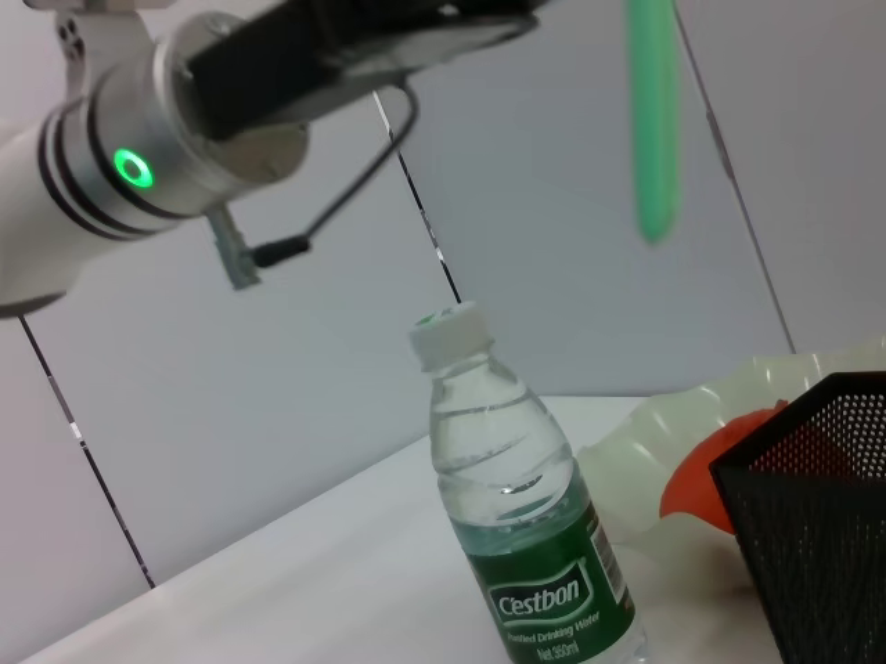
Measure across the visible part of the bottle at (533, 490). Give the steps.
Actual size ≈ 5.7 cm
Opposite edges: (452, 524), (579, 472)
Apparent size = sqrt((579 - 452)^2 + (524 - 472)^2) = 137 px
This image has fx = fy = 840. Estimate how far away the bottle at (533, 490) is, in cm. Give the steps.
Distance from the camera = focal length * actual size / apparent size = 840 * 5.7 / 137 = 34.9 cm
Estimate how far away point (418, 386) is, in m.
0.913
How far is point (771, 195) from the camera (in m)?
0.556
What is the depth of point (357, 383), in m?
0.885
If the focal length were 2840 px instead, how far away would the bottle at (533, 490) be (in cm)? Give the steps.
Distance from the camera = focal length * actual size / apparent size = 2840 * 5.7 / 137 = 118.2 cm
